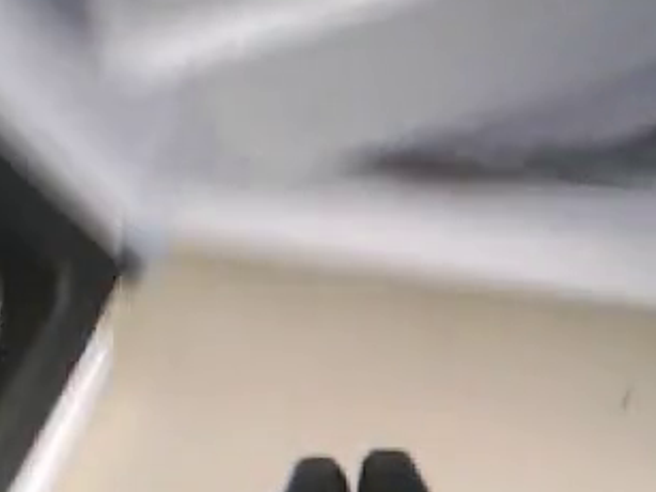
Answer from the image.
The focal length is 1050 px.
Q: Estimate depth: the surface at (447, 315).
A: 30.5 centimetres
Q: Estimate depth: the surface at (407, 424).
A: 28.9 centimetres
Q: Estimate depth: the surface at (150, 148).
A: 32.3 centimetres
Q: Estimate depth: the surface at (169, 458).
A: 30.9 centimetres
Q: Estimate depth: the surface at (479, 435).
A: 28.0 centimetres
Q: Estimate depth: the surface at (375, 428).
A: 29.2 centimetres
